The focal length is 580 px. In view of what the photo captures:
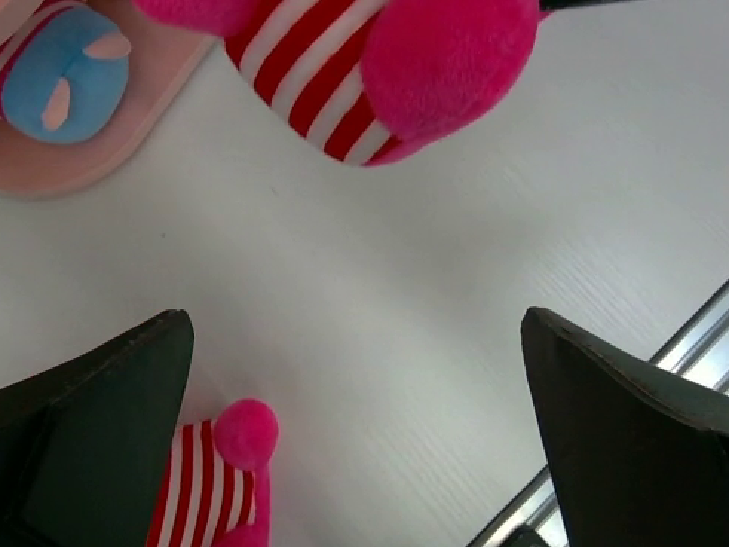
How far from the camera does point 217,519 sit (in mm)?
337

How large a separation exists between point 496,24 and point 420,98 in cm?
2.2

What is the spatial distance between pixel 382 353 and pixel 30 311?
0.25m

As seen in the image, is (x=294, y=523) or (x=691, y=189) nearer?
(x=294, y=523)

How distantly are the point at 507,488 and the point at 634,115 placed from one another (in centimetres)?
30.0

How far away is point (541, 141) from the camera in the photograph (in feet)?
1.46

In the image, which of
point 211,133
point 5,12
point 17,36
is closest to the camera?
point 5,12

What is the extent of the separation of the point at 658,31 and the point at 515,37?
42.6cm

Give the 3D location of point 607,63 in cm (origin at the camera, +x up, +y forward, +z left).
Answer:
(16.8, 46.0, -19.5)

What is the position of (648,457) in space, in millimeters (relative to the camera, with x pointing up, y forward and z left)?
(-27, 86, -41)

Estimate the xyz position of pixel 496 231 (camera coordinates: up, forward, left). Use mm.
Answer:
(32, 433, -98)

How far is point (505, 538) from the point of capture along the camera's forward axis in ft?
1.32

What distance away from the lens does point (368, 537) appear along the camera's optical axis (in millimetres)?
396

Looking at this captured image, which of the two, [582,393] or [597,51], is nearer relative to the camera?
[582,393]

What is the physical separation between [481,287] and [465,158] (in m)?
0.10

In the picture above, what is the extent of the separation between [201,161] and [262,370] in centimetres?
16.0

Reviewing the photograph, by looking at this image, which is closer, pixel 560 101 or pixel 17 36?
pixel 17 36

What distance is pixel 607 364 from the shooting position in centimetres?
10.3

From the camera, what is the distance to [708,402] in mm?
87

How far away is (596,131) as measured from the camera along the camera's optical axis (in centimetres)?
45.0

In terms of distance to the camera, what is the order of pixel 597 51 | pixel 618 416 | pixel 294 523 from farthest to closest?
pixel 597 51 → pixel 294 523 → pixel 618 416

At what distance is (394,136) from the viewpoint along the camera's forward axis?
14.4 centimetres

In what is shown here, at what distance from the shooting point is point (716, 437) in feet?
0.23
